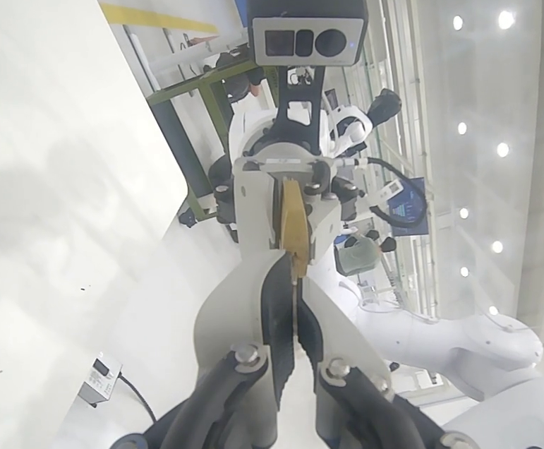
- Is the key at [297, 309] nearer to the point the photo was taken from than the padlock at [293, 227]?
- Yep.
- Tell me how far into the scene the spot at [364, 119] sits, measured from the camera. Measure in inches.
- 96.9 in.
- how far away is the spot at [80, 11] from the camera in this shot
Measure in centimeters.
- 51.4 cm.
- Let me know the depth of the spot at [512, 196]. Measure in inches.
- 167.1 in.
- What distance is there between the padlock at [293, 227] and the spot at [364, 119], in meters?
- 2.518 m.
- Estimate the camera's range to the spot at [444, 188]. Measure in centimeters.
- 517.4 cm.
